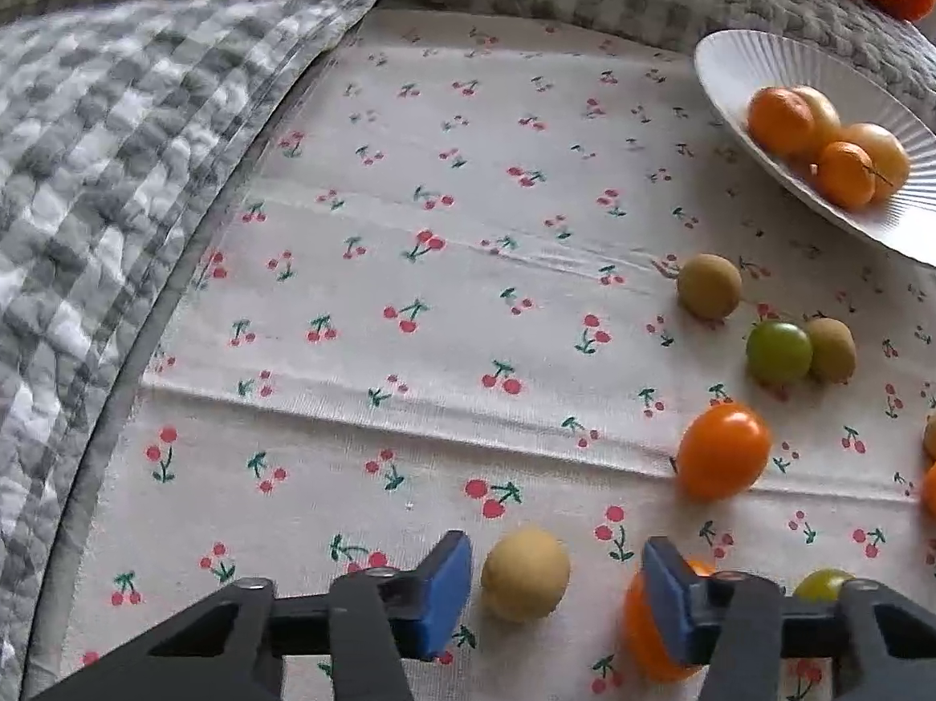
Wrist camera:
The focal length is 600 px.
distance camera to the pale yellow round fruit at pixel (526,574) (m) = 0.16
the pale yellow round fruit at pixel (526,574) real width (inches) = 1
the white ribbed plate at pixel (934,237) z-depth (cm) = 29
